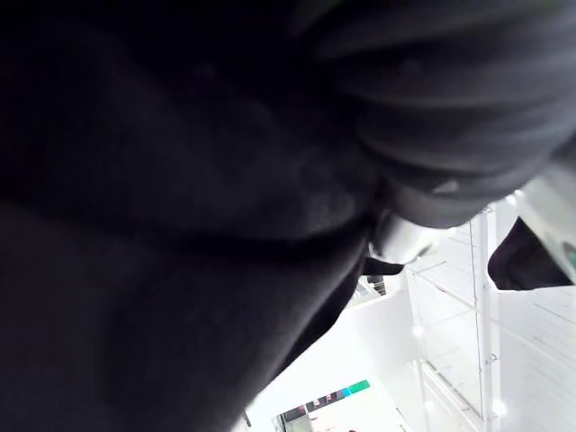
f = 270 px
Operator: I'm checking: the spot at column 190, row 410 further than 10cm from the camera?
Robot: No
